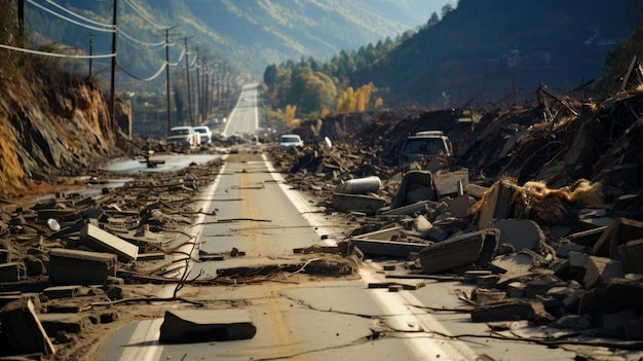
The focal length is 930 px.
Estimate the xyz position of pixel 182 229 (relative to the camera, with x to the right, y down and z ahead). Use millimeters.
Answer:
(-2727, 966, 18188)

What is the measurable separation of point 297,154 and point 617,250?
46.2 meters

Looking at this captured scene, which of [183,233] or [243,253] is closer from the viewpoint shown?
[243,253]

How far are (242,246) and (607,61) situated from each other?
134 ft

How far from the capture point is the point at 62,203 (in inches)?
902

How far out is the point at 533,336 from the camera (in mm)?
8633

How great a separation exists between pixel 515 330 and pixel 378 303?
193cm

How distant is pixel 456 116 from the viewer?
4944cm

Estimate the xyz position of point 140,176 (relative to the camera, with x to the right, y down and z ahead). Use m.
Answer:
(-7.70, -0.17, 39.44)

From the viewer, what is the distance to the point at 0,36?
37.8m

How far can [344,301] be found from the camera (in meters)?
10.6

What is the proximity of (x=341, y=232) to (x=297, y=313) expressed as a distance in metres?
7.16

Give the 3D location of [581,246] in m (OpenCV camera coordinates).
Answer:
(3.28, 0.83, 11.69)

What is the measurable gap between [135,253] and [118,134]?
5652cm

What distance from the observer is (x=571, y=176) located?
16000mm

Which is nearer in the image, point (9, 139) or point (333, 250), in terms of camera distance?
point (333, 250)

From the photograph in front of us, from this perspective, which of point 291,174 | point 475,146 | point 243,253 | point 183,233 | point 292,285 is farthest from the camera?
point 291,174

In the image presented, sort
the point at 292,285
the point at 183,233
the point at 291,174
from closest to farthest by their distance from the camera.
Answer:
the point at 292,285, the point at 183,233, the point at 291,174

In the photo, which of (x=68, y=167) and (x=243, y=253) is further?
(x=68, y=167)

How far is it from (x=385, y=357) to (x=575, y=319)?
204cm

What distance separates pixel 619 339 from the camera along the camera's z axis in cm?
830

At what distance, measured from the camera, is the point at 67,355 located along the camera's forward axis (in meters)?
8.16

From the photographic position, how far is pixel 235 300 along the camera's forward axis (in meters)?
10.7
